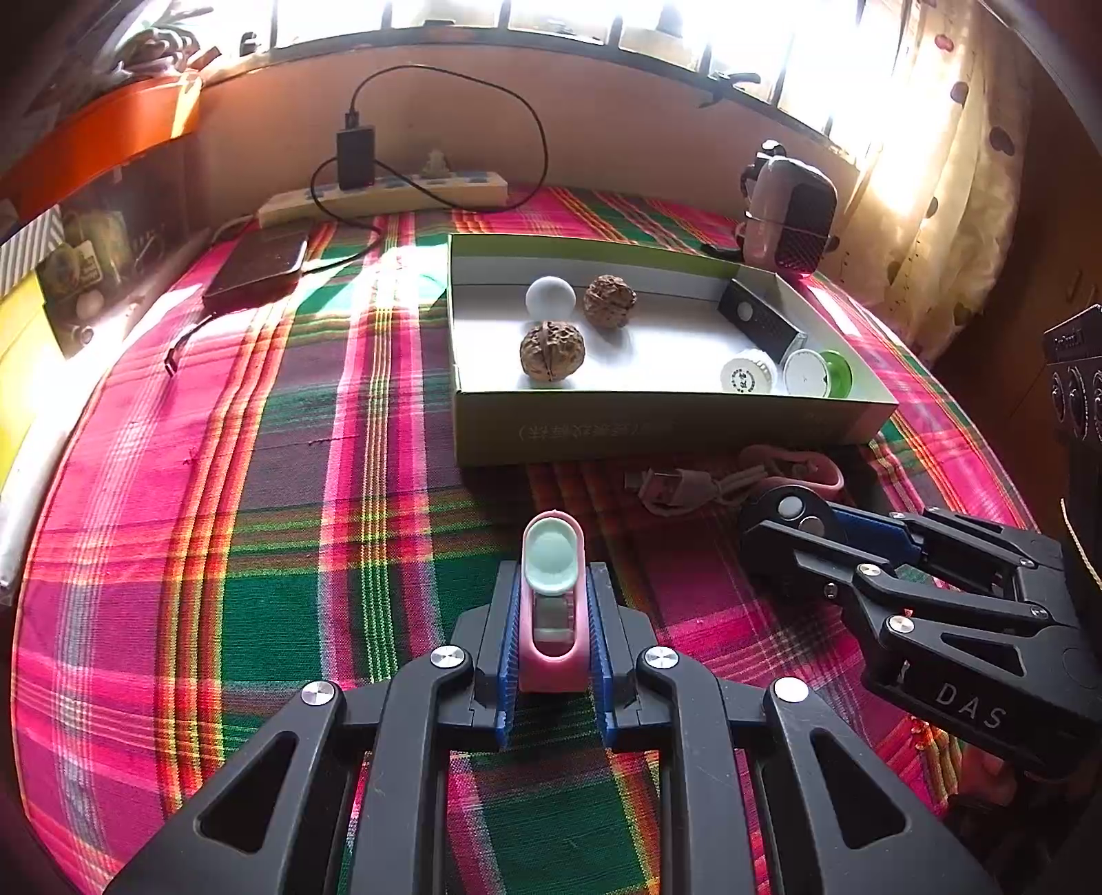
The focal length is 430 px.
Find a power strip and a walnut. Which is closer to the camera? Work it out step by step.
Power strip: pixel (465, 188), depth ≈ 34.5 cm
Walnut: pixel (552, 349), depth ≈ 17.1 cm
Depths: 17.1 < 34.5
Answer: walnut
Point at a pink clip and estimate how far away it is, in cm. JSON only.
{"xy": [552, 663], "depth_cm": 9.6}
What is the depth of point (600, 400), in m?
0.138
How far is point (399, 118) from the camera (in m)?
0.347
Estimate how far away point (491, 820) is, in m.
0.082
